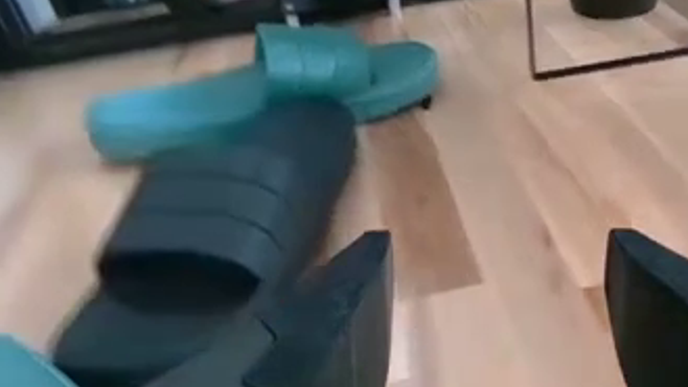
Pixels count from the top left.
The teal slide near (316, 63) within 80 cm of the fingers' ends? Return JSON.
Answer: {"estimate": true}
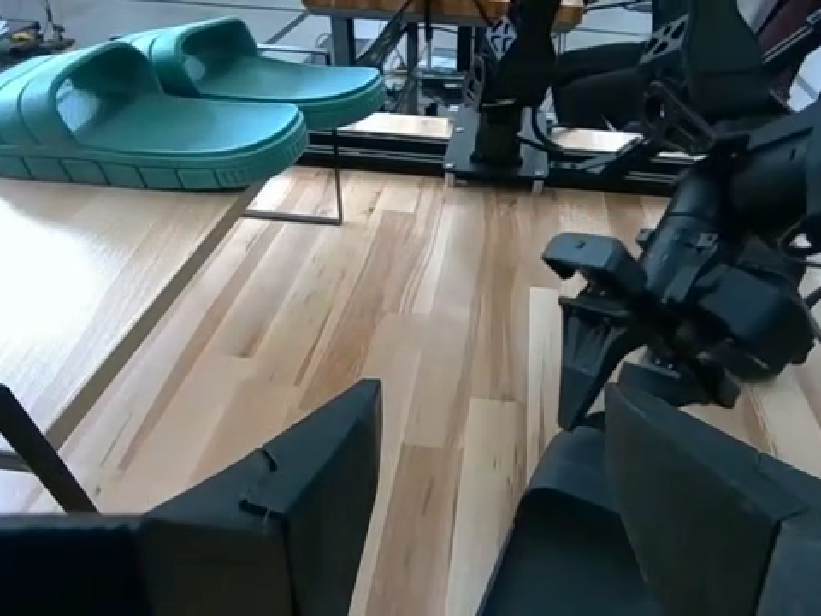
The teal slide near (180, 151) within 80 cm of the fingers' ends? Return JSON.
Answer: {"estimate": true}
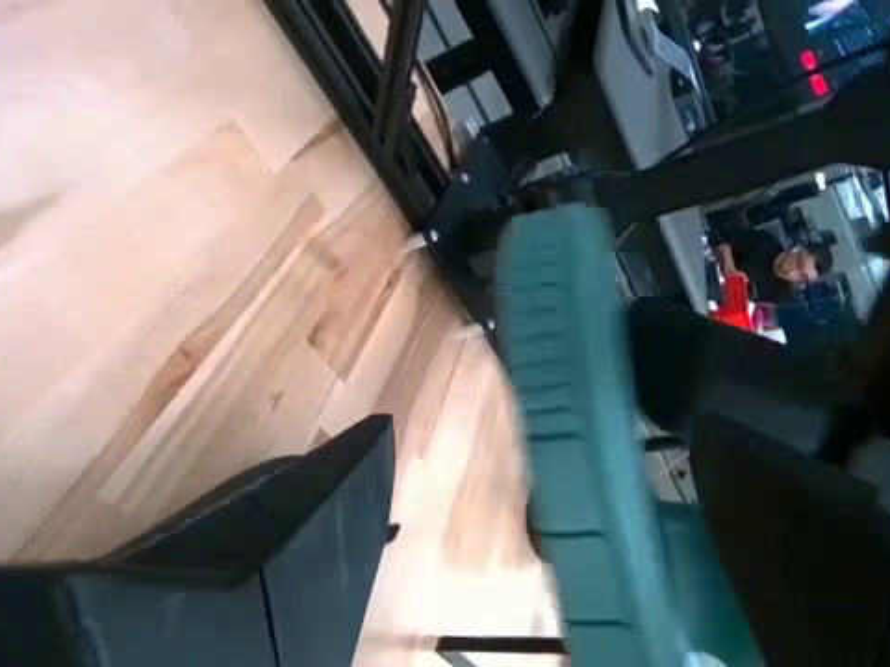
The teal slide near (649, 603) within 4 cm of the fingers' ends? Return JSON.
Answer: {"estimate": false}
